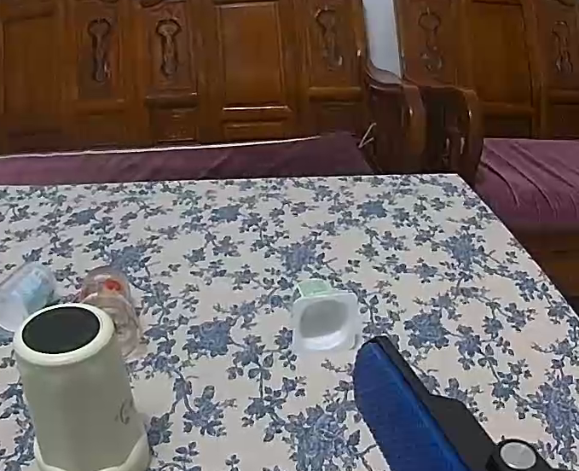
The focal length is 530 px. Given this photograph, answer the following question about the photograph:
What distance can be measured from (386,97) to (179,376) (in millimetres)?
915

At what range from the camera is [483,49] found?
1.513 metres

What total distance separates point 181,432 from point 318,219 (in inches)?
17.37

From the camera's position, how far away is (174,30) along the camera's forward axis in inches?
58.03

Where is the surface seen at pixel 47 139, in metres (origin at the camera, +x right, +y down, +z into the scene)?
(-0.766, -0.307, 1.530)

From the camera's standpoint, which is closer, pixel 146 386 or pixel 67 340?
pixel 67 340

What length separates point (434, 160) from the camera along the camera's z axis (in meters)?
1.181

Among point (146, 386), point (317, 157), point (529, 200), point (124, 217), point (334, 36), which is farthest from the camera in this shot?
point (334, 36)

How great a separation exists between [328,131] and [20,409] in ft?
4.211

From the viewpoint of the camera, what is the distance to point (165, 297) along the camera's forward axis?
0.597 meters

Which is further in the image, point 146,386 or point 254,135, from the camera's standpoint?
point 254,135

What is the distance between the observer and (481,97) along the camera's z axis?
5.089 feet

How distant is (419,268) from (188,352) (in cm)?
31.5

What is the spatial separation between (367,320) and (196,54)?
1.179m

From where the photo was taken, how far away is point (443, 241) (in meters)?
0.726

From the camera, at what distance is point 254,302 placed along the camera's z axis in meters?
0.593

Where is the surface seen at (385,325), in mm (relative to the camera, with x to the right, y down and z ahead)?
(105, 95, 556)

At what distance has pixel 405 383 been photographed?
0.342ft

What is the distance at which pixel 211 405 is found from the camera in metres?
0.444

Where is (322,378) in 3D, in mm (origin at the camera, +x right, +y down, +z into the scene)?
(35, 132, 482)

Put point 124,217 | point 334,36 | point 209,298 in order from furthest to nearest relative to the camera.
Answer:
point 334,36
point 124,217
point 209,298

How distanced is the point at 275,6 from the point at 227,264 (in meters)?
1.071

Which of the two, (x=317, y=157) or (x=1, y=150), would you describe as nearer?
(x=317, y=157)
